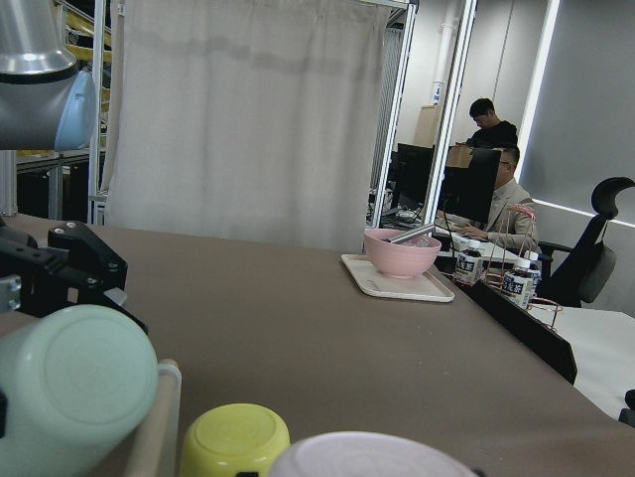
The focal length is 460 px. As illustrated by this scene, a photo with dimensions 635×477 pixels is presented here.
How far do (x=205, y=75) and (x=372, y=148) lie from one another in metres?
0.74

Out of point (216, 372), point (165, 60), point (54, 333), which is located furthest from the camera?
point (165, 60)

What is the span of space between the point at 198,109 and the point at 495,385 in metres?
1.57

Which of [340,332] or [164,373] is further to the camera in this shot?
[340,332]

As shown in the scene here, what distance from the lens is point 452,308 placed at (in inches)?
39.20

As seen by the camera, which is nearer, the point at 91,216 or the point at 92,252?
the point at 92,252

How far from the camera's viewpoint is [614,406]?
34.35 inches

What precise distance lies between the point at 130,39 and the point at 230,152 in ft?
1.86

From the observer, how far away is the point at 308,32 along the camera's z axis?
6.032 ft

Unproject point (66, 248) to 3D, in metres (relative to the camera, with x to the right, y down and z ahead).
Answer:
(-0.147, 0.007, 0.267)

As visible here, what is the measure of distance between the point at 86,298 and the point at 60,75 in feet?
1.79

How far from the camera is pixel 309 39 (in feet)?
6.05

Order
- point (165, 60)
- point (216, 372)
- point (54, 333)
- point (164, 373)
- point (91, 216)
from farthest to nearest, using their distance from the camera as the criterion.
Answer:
point (91, 216) > point (165, 60) > point (216, 372) > point (164, 373) > point (54, 333)

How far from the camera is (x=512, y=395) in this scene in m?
0.66

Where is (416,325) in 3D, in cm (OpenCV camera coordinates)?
(18.5, 16.8, 87.1)

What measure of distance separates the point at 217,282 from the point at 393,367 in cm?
42.7

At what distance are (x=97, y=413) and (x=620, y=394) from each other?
1049 millimetres

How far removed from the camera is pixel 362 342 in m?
0.77

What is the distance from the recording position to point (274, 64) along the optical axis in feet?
6.07

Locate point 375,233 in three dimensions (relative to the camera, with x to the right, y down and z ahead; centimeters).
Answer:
(15.5, -1.1, 124.9)

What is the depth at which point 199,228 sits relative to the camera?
6.335 feet

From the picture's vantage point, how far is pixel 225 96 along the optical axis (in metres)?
1.85

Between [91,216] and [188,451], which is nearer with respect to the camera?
[188,451]
